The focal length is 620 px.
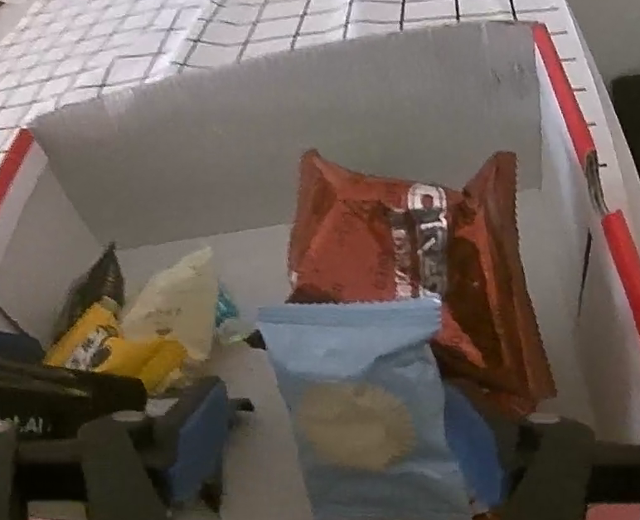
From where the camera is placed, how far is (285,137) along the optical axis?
0.313 m

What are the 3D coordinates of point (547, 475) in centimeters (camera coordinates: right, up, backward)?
(3.0, -2.9, -7.5)

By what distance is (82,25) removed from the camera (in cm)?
66.1

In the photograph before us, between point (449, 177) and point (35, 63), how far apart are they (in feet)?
1.736

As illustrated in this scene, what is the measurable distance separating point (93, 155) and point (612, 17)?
0.745 metres

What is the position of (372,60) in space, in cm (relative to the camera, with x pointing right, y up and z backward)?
(2.4, 9.3, -27.8)

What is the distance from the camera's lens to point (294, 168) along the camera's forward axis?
329 mm

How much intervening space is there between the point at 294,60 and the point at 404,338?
16.5 cm

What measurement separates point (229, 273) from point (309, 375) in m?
0.173

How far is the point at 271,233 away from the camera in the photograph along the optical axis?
1.172 feet

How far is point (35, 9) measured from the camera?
2.459 ft

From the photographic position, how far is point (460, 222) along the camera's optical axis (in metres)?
0.185

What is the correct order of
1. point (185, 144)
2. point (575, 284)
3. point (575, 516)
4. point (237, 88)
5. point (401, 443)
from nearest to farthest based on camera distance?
point (575, 516) → point (401, 443) → point (575, 284) → point (237, 88) → point (185, 144)

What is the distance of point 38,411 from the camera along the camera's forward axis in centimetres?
13.5

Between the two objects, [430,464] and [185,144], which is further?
[185,144]

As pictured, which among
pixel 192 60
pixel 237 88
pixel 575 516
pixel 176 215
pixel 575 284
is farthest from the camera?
pixel 192 60

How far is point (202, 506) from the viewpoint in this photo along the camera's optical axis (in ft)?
0.851

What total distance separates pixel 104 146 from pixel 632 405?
283 millimetres

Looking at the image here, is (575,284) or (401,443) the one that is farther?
(575,284)

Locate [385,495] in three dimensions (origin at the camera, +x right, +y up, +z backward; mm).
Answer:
(20, -75, -187)

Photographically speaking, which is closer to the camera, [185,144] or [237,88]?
[237,88]

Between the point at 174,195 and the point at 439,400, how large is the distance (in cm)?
22.1

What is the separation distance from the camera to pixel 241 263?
0.348 m
